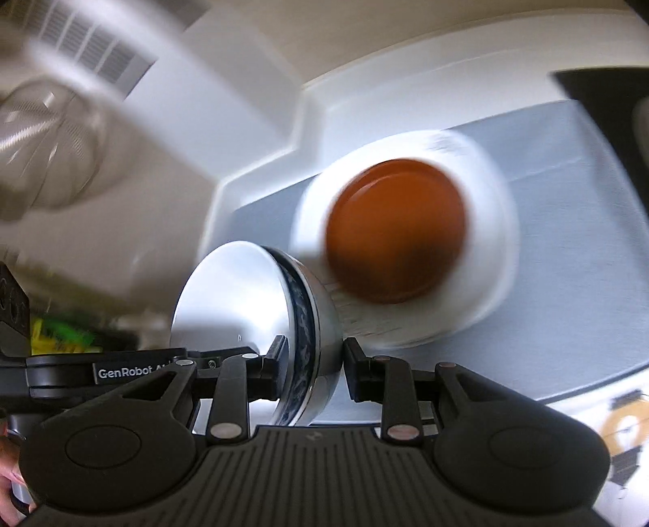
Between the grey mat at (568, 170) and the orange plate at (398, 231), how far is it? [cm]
18.2
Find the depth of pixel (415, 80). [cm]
35.7
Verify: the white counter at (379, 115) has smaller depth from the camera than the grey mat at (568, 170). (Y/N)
N
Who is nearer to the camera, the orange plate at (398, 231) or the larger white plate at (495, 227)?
larger white plate
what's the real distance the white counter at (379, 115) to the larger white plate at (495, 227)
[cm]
24.6
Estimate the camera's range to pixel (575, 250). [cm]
18.1
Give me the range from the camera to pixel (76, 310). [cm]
45.4
